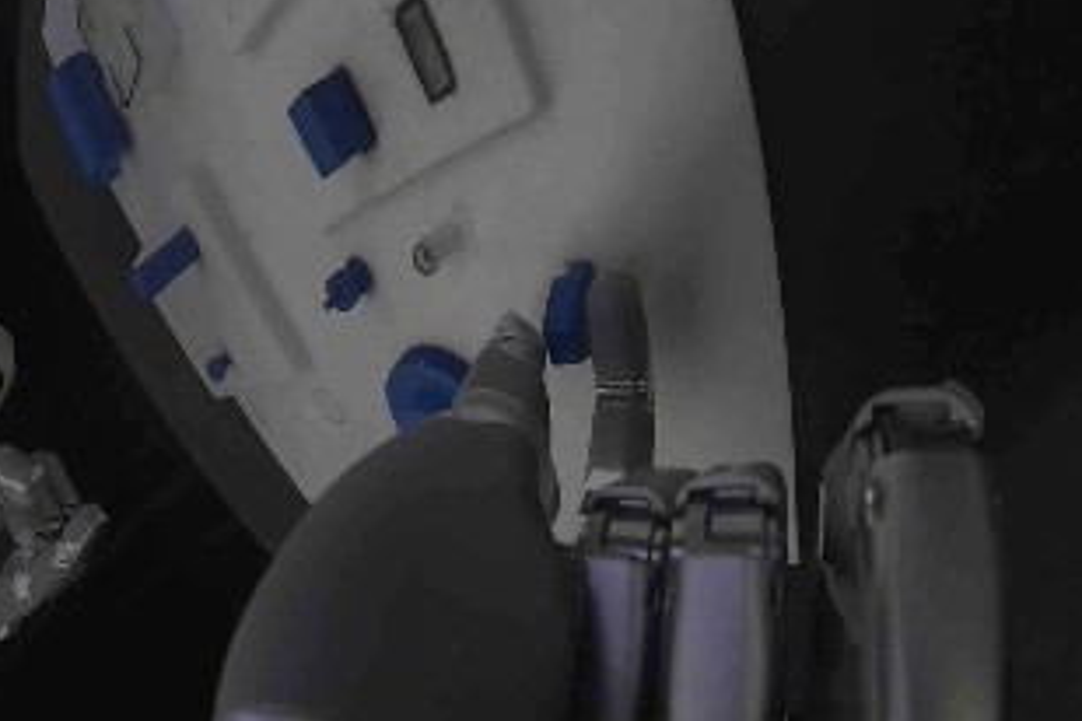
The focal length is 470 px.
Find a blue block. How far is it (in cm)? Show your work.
Position in the image: (334, 124)
Edge pixels: (314, 85), (351, 160)
Size in pixels = sqrt((351 - 314)^2 + (160 - 85)^2) = 84 px
Physical size ≈ 2.3 cm
Depth = focal length * physical size / size in pixels = 470 * 2.3 / 84 = 12.9 cm
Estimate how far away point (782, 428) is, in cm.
14.7
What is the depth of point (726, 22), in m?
0.089
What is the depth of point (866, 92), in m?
0.086
